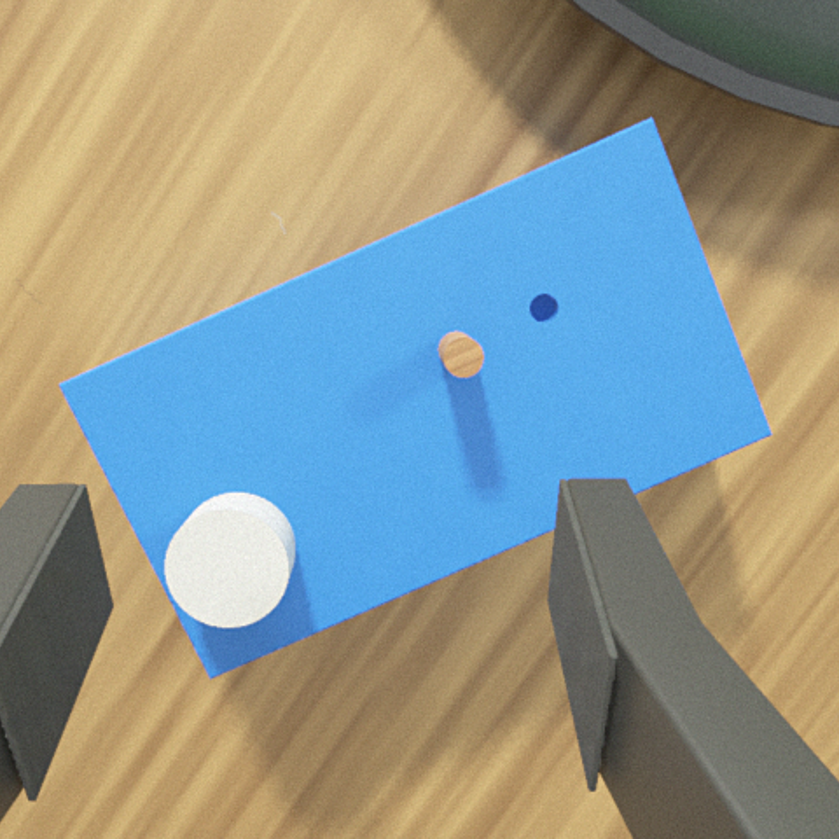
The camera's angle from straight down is 9°.
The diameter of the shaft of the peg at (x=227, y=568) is 2 cm.
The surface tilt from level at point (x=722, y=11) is 20°.
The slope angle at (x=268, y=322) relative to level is 0°.
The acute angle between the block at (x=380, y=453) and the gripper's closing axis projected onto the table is 23°.
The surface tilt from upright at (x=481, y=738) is 90°.
